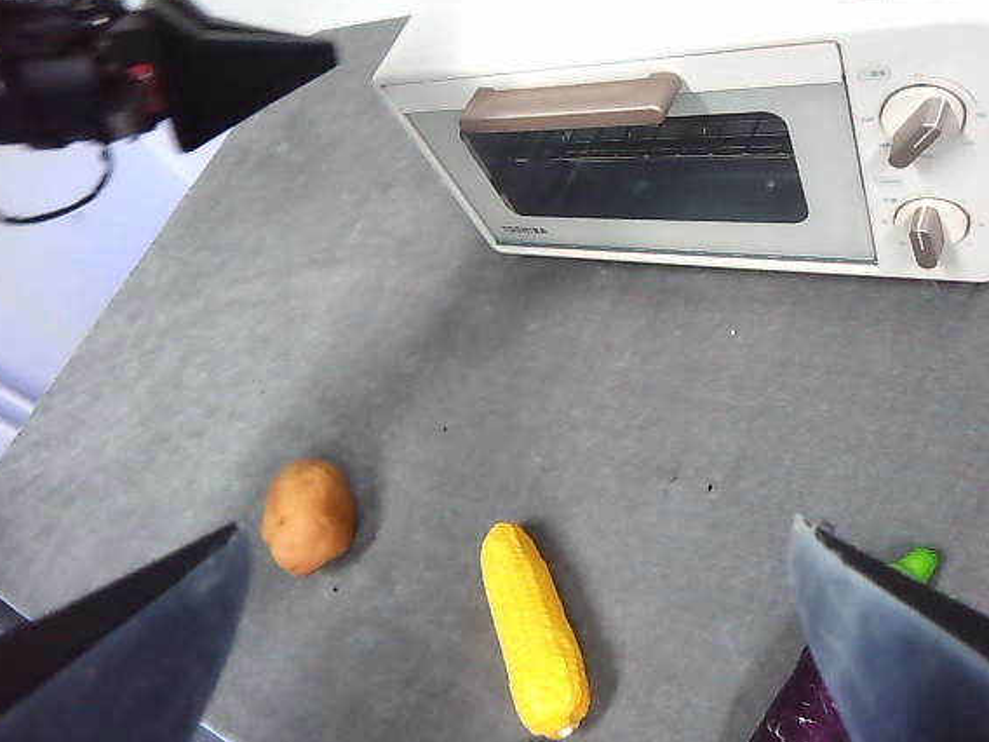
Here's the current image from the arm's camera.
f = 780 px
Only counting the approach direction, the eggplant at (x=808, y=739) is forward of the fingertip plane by 16.5 cm.
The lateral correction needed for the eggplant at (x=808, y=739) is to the right.
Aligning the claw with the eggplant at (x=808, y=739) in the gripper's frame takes 12.9 cm to the right and 20.9 cm down.
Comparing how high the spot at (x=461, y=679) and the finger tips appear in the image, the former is lower.
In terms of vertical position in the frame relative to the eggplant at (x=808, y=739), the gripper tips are further up.
